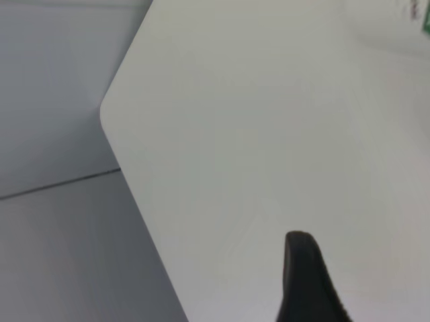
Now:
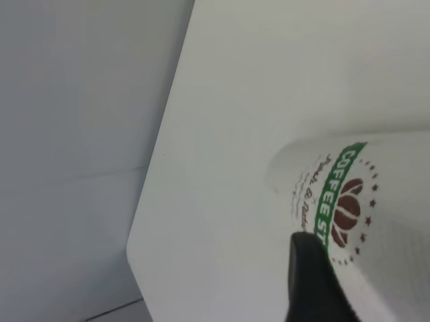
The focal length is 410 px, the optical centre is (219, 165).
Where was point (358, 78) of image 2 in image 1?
out of view
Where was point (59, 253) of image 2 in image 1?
[38, 101]
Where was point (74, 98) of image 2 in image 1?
out of view
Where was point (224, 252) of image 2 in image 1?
[232, 97]
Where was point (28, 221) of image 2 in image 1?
[20, 52]
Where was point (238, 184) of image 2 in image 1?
[266, 24]
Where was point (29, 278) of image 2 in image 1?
[2, 124]
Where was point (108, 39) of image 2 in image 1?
out of view
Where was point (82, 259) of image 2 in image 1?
[58, 114]
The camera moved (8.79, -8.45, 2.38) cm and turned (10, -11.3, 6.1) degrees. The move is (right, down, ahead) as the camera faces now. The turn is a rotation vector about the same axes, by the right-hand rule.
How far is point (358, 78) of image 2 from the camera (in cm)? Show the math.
Match in image 1: out of view, so can't triangulate
Depth by eye ~ 22.9 cm
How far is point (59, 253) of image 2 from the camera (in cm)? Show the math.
Match in image 1: (38, 101)
Lens distortion: small
With the camera's turn undone = (38, 101) rotated by (-10, 11.3, -6.1) degrees = (127, 189)
Disparity in x = 127 - 59 = 68 px
Pixels from centre = 127 - 219 = -92 px
Depth = (focal length * move right - pixels from centre * move ahead) / disparity = (410 * 8.79 - (-92) * 2.38) / 68 = (3603.9 - (-218.96)) / 68 = 3822.86 / 68 = 56.2 cm
